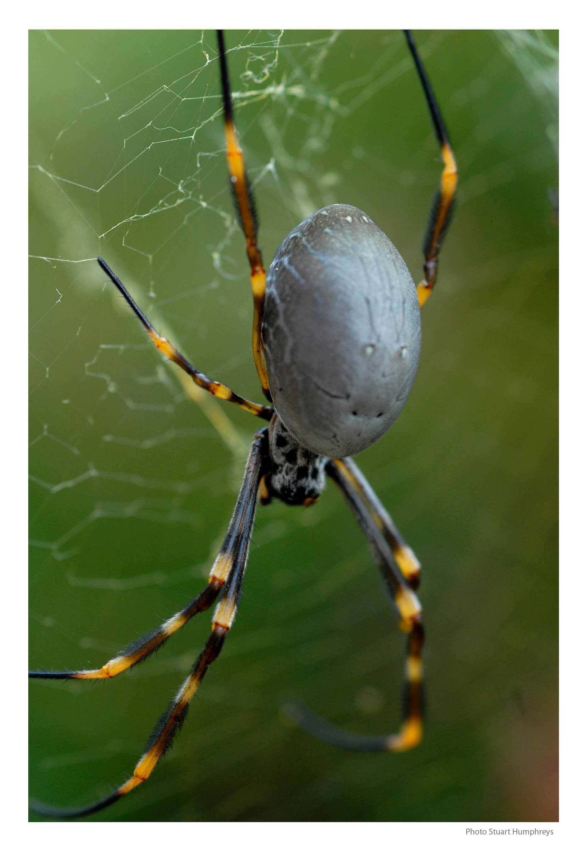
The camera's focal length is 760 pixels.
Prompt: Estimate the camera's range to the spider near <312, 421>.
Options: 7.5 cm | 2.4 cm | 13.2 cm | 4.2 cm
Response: 7.5 cm

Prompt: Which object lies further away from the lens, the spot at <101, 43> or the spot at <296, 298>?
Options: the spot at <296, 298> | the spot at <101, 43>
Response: the spot at <101, 43>

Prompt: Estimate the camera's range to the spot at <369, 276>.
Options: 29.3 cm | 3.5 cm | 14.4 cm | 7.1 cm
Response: 7.1 cm

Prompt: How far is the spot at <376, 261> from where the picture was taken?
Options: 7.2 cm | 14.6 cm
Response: 7.2 cm

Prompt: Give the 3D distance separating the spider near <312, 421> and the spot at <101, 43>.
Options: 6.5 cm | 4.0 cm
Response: 6.5 cm

